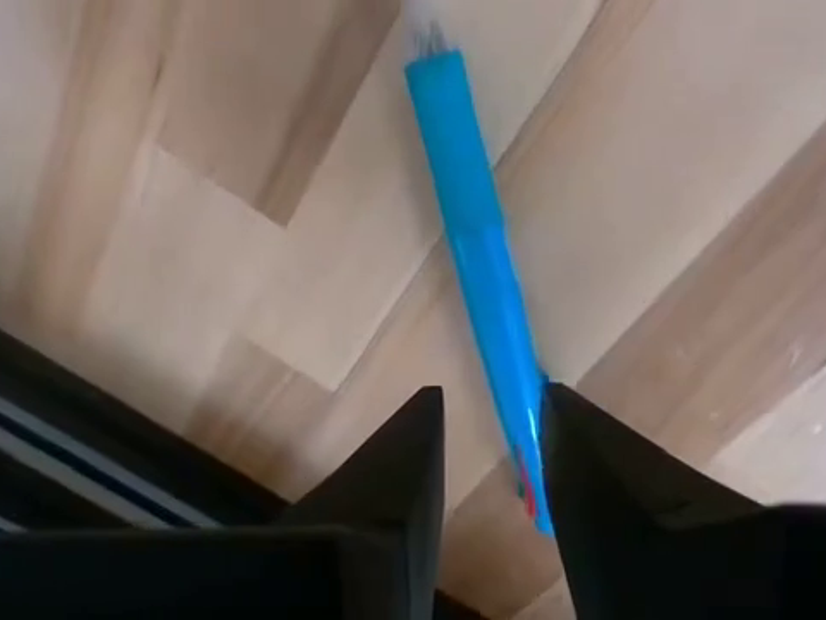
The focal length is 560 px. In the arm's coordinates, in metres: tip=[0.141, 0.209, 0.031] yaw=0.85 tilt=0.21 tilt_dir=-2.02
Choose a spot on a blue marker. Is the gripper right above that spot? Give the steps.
Blue marker: at (474, 259)
Going straight down, the gripper lands at: (506, 337)
Error right in the image ≈ -0.009 m
Error up in the image ≈ 0.019 m
Image right, in the arm's axes = (cos(yaw), sin(yaw)) = (cos(0.85), sin(0.85)) = (0.660, 0.751)
Image up, in the arm's axes = (-sin(yaw), cos(yaw)) = (-0.751, 0.660)
Move = error right × image right + error up × image up = -0.009 × (0.660, 0.751) + 0.019 × (-0.751, 0.660) = (-0.020, 0.006) m
Target = tip + move = (0.141, 0.209) + (-0.020, 0.006) = (0.121, 0.215) m
Length of the move = √((-0.020)² + 0.006²) = 0.021 m
Lined up (within 0.02 m)? 0.021 ≥ 0.02, so no
